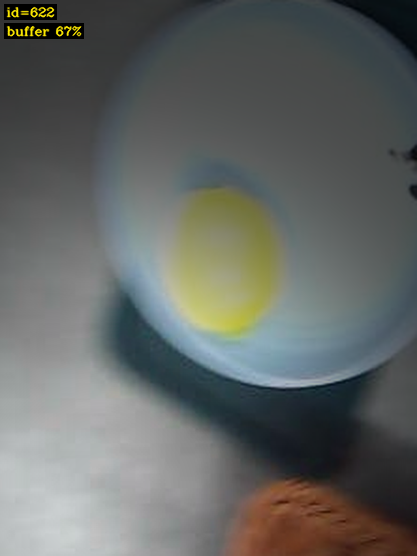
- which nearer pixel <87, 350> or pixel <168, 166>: pixel <168, 166>
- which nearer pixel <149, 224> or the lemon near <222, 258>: the lemon near <222, 258>
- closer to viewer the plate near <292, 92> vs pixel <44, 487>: the plate near <292, 92>
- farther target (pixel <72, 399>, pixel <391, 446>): pixel <72, 399>
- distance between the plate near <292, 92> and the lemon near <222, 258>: 9.4 cm
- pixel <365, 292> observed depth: 42.8 cm
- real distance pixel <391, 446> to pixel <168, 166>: 19.2 cm
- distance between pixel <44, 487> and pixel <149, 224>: 21.2 cm
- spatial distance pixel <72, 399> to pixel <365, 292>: 22.6 cm
